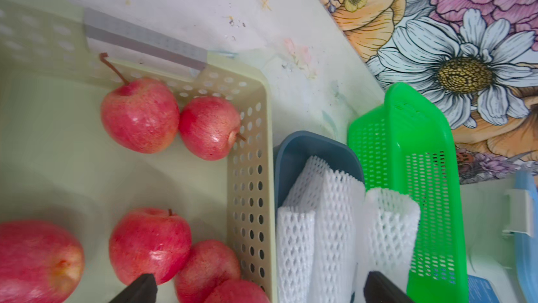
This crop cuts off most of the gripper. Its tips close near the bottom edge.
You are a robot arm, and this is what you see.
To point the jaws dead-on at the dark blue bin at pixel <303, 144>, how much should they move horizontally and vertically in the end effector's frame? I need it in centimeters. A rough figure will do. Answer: right by 5 centimeters and down by 2 centimeters
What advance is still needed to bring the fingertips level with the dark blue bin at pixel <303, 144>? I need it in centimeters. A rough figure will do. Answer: 21 centimeters
